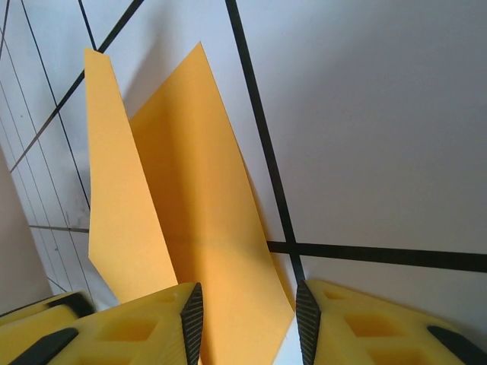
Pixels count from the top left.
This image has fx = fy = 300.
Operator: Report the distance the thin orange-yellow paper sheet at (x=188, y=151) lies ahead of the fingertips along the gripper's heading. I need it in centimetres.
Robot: Approximately 4 centimetres.
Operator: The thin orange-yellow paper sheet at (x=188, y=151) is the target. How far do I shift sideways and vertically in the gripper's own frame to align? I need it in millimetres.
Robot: Left: 24 millimetres, up: 32 millimetres.
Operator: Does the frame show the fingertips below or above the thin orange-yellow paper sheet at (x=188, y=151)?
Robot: Below.
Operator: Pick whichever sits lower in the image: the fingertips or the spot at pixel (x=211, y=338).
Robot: The spot at pixel (x=211, y=338).
